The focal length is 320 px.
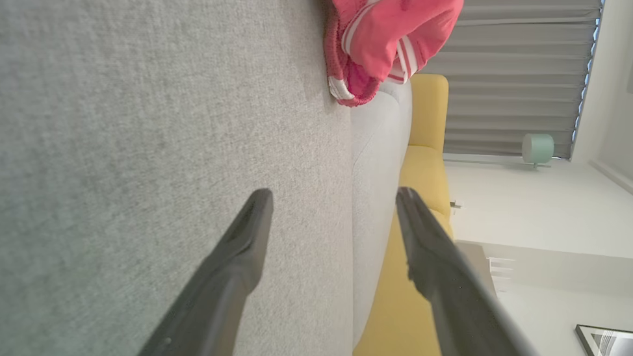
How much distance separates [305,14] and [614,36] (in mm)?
4128

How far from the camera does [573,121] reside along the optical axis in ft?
10.689

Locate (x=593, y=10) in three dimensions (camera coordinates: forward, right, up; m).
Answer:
(2.847, 2.728, 1.653)

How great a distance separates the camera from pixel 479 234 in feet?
6.792

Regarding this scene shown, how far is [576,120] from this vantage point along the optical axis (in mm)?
3239

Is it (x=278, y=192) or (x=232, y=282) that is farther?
(x=278, y=192)

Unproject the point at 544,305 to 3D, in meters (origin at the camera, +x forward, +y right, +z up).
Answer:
(1.785, 1.352, -0.755)

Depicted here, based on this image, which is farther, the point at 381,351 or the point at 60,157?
the point at 381,351

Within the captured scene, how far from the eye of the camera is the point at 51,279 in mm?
84

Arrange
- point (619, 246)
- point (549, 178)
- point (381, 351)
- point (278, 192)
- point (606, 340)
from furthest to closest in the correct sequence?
point (549, 178) > point (619, 246) > point (606, 340) > point (381, 351) > point (278, 192)

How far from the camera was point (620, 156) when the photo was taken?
2.897m

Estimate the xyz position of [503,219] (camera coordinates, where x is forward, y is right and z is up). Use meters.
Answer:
(2.234, 1.362, -0.302)

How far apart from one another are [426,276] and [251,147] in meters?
0.109

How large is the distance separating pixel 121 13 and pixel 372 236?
0.739m

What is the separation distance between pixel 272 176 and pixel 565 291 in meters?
2.439

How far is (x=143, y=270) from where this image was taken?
0.109 metres

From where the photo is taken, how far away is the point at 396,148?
1.285 m

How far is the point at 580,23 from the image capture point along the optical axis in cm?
292.0

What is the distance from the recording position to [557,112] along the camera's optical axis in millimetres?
3271

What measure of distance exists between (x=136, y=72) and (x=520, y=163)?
4002 millimetres

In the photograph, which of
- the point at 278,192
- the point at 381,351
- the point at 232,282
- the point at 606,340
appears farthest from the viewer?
the point at 606,340
